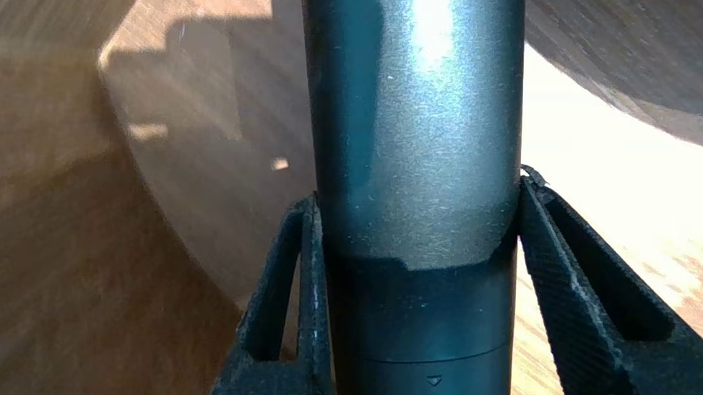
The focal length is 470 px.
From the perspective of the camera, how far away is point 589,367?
2.79 inches

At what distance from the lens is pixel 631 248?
178 millimetres

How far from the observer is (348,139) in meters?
0.090

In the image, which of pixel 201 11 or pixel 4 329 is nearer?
pixel 4 329

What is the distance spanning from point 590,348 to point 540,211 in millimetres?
27

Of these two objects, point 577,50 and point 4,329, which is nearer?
point 4,329

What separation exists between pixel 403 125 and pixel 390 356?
47 millimetres

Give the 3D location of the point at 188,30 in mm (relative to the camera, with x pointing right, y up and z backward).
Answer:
(-54, 55, -150)

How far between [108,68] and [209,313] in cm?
9.0

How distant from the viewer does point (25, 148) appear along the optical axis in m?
0.114

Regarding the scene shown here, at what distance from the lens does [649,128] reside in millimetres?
166

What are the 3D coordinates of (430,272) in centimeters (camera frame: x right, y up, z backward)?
(1.5, -1.4, -9.1)

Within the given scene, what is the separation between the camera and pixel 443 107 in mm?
85

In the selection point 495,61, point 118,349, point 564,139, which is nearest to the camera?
point 495,61

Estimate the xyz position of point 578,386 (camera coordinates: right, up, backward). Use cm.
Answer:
(3.6, -3.0, -7.5)

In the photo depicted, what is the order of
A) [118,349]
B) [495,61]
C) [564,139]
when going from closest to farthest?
[495,61]
[118,349]
[564,139]

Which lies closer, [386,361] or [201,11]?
[386,361]

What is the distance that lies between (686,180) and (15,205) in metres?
0.211

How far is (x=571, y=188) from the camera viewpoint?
17.1 cm

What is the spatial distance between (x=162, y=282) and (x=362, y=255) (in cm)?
8.5

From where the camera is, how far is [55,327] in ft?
0.341

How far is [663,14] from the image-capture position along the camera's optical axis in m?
0.155

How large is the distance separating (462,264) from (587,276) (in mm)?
22
